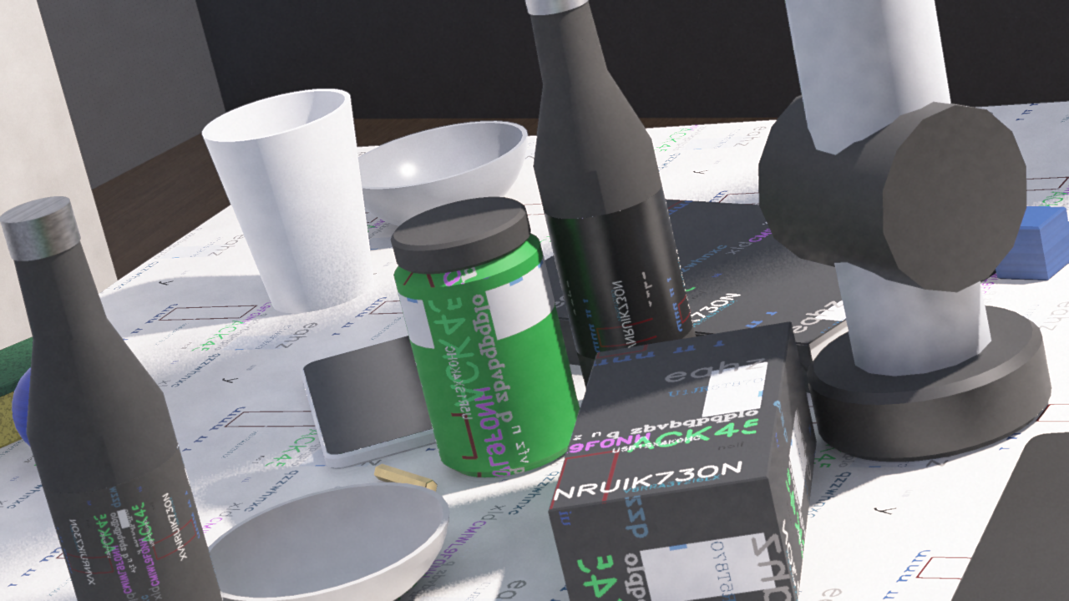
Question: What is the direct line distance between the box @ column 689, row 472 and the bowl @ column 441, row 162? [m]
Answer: 0.71 meters.

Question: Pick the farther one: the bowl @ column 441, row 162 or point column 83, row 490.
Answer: The bowl @ column 441, row 162.

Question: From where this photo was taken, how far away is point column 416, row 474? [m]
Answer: 1.46 meters.

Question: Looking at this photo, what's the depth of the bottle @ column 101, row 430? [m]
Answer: 1.22 meters.

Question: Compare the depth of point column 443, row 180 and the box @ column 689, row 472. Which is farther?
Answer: Point column 443, row 180.

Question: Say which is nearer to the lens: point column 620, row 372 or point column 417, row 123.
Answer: Point column 620, row 372.

